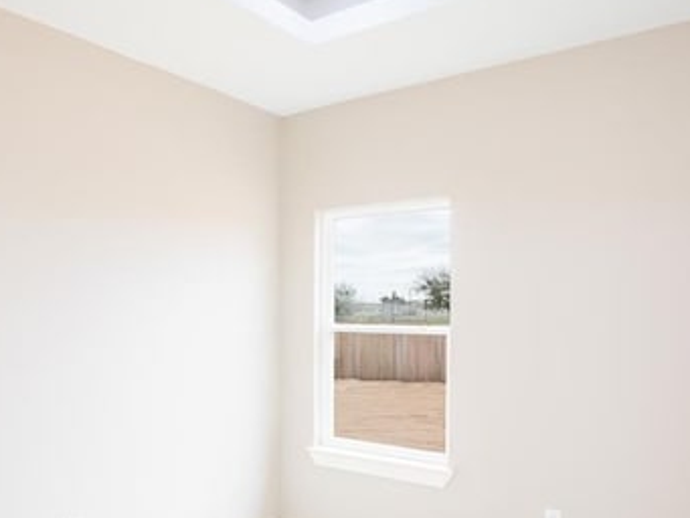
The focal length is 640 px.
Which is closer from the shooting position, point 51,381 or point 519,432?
point 51,381

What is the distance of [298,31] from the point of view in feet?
9.40

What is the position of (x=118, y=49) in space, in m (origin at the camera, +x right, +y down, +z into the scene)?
(-1.06, -0.97, 2.94)

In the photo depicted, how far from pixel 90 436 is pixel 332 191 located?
1931 mm

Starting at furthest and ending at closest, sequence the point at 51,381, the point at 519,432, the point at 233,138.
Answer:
1. the point at 233,138
2. the point at 519,432
3. the point at 51,381

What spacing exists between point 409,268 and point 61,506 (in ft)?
7.14

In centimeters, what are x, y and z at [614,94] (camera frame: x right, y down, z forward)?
(115, -71, 302)

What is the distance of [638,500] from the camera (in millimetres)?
2828

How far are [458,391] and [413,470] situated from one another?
1.61 ft

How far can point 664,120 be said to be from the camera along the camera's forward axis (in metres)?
2.91

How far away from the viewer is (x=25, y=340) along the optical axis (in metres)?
2.48

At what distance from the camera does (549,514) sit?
3.00 meters

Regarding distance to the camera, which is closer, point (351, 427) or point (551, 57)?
point (551, 57)

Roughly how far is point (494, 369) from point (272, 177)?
175 cm

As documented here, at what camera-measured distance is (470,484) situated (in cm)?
321

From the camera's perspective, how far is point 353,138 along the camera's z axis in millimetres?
3745

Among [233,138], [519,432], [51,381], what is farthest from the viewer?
[233,138]

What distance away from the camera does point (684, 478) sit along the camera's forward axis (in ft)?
9.01

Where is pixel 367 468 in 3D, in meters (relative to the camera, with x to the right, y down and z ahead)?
(0.12, 1.17, 3.51)

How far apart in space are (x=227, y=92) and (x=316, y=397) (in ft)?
6.03

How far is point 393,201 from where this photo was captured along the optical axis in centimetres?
360

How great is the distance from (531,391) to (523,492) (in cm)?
48

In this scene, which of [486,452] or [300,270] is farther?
[300,270]
